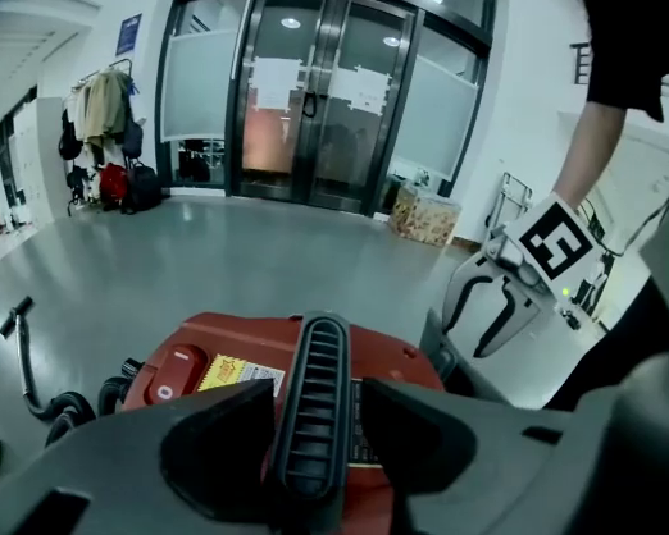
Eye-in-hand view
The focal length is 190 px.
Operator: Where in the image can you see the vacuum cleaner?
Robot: (400,362)
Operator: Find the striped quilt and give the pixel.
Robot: not in frame
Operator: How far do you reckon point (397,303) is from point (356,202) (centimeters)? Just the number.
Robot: 160
